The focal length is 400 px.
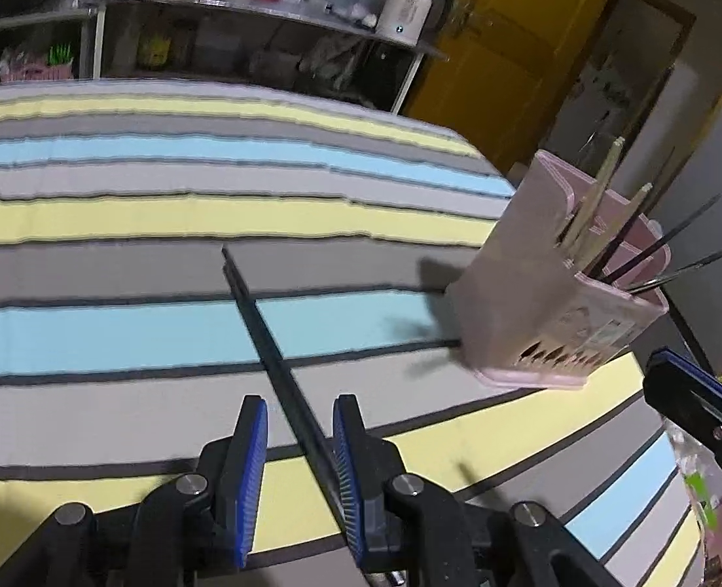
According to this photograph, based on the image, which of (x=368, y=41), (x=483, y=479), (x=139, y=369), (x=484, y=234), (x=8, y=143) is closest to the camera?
(x=139, y=369)

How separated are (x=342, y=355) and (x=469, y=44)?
5.017ft

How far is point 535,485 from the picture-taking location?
236mm

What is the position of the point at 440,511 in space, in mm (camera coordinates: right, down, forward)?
(17, 43, 70)

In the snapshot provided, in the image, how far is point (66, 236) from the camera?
0.22m

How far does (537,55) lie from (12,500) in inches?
80.34

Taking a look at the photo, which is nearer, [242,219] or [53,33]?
[242,219]

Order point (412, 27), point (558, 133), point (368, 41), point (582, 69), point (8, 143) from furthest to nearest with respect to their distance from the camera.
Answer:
point (558, 133) > point (582, 69) > point (368, 41) > point (412, 27) > point (8, 143)

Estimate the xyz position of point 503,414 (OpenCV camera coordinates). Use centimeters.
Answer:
(10.5, 8.5, 26.8)

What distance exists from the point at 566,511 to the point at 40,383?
1.124ft

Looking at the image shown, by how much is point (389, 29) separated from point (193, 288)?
1.23 metres

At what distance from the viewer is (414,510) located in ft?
0.23

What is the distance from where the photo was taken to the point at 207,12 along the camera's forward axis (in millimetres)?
1072

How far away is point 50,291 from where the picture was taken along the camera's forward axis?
189 millimetres

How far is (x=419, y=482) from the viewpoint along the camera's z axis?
79mm

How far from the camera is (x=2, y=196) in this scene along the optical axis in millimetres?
212

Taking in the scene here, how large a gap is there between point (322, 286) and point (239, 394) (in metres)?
0.10

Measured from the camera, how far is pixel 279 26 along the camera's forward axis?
1248 millimetres

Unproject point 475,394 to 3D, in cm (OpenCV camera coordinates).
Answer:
(8.2, 7.0, 26.9)

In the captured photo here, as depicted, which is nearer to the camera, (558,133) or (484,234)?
(484,234)

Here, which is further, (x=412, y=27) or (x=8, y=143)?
(x=412, y=27)

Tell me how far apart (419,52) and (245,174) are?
44.70 inches

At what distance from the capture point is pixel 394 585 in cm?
16.5
